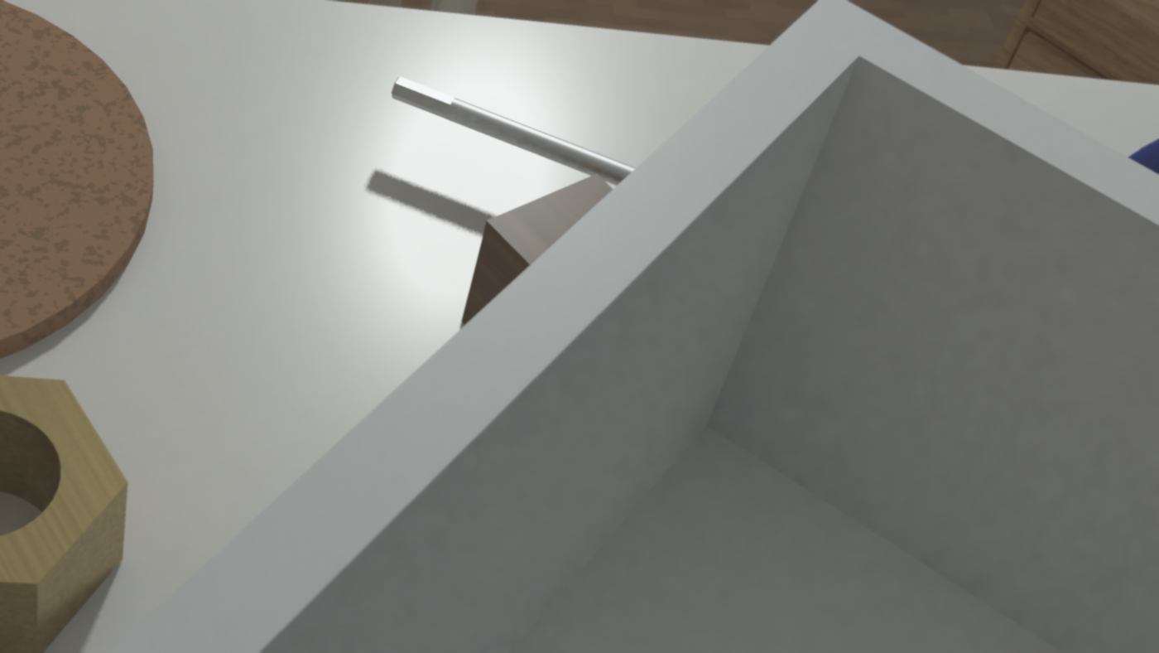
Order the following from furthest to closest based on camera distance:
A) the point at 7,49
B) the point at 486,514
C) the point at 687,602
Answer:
the point at 7,49 → the point at 687,602 → the point at 486,514

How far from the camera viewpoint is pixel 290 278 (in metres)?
0.286

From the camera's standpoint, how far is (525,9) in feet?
6.149

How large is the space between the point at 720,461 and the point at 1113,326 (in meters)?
0.067

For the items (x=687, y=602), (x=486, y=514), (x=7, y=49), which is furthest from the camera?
(x=7, y=49)

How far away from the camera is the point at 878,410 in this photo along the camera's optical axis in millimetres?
259

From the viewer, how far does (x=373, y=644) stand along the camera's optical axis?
0.183 metres

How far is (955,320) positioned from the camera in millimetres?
243

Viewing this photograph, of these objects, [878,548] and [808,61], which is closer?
[808,61]

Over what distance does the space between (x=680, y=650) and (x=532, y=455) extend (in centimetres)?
6.5

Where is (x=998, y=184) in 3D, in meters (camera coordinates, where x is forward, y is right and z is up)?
(0.228, 0.052, 0.017)

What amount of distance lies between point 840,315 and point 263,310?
8.8cm

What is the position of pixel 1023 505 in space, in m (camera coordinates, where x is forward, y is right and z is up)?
(0.254, 0.061, -0.024)

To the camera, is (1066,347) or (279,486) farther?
(279,486)

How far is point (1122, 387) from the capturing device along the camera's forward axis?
0.234 metres

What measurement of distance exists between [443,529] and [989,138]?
8.8cm

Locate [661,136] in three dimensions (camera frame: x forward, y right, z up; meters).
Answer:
(0.329, 0.015, 0.034)

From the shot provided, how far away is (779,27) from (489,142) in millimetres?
1670

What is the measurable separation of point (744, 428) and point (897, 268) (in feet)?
0.142

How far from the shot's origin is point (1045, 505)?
0.826 feet

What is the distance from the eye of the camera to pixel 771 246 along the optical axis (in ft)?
0.812

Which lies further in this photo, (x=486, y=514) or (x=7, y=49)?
(x=7, y=49)

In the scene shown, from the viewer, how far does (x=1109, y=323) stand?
230mm
